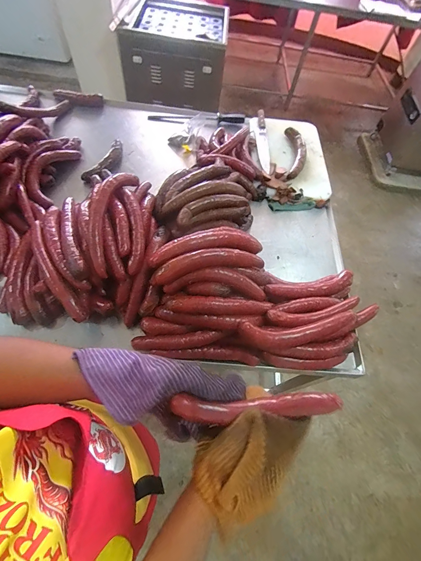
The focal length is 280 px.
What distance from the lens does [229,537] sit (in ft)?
3.89

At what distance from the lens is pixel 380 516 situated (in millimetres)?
1273

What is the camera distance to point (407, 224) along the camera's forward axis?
2.21m

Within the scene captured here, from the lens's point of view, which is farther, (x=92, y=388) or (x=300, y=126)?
(x=300, y=126)

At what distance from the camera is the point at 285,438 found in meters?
0.45

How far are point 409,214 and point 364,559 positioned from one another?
2.25 m

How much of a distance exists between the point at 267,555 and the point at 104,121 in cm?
191.9

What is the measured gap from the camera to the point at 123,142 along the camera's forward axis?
1069mm

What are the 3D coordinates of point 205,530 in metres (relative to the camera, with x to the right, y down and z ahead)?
(-0.007, 0.362, 0.403)

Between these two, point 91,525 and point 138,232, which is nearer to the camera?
point 91,525

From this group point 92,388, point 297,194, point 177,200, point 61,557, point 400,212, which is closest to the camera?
point 61,557

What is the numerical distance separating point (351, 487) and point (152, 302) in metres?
1.39

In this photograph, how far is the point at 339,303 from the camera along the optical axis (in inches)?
30.04

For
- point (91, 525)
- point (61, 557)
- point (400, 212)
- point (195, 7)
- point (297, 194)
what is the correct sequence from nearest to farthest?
point (61, 557) < point (91, 525) < point (297, 194) < point (195, 7) < point (400, 212)

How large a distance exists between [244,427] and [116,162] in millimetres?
980

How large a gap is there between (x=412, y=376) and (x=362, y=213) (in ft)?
4.07

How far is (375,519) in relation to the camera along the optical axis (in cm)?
127.1

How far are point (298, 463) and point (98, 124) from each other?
1773 millimetres

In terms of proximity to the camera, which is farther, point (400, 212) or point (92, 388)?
point (400, 212)

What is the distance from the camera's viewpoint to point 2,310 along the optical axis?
2.373 ft

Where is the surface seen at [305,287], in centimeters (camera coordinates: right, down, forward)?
(27.1, 2.0, 79.1)

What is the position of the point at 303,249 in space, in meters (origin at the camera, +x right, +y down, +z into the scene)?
(0.315, -0.105, 0.948)

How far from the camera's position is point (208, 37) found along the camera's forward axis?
1.62 meters
